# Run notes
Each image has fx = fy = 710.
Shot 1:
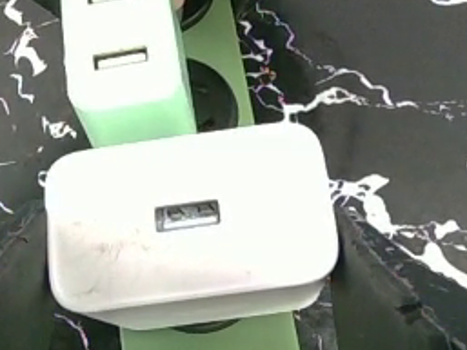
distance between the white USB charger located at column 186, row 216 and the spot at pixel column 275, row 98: 0.12m
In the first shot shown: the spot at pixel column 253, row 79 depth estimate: 0.24m
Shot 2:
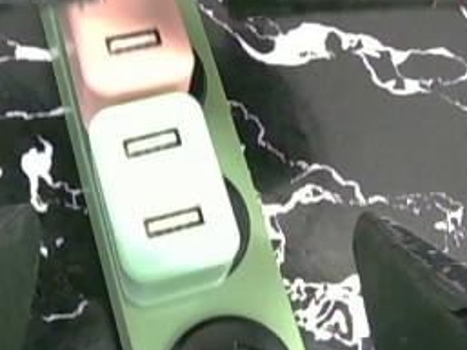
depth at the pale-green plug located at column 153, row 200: 0.15m
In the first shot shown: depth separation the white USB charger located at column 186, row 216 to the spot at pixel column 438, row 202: 0.10m
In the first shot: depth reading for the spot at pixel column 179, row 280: 0.13m
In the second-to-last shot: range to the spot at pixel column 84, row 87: 0.15m
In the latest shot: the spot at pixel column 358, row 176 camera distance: 0.25m
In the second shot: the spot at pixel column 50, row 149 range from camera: 0.23m
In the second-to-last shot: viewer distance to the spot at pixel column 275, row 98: 0.24m
